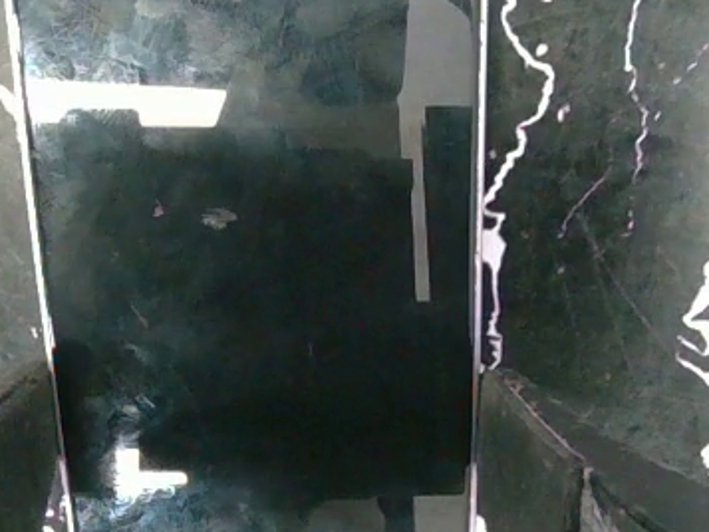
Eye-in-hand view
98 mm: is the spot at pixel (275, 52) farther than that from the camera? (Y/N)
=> Y
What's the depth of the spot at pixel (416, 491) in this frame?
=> approximately 148 mm
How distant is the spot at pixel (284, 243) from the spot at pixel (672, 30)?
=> approximately 68 mm
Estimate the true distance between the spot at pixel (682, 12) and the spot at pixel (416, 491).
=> approximately 88 mm
